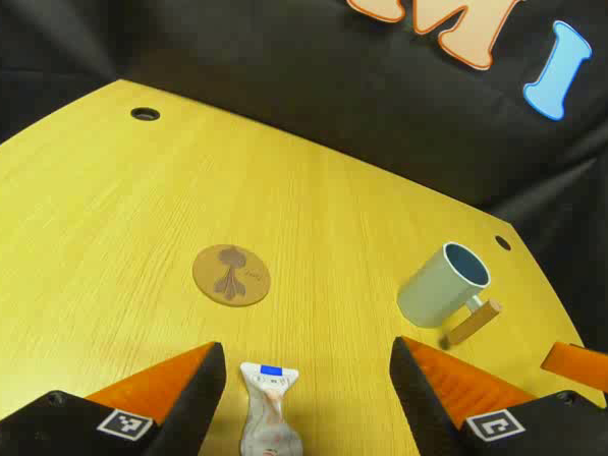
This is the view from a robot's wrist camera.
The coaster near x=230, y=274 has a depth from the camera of 12.4in.
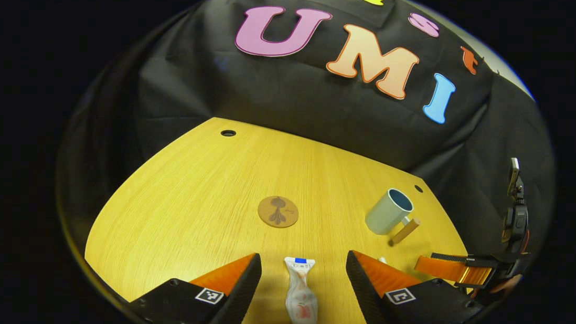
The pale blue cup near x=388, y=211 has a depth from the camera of 12.2in.
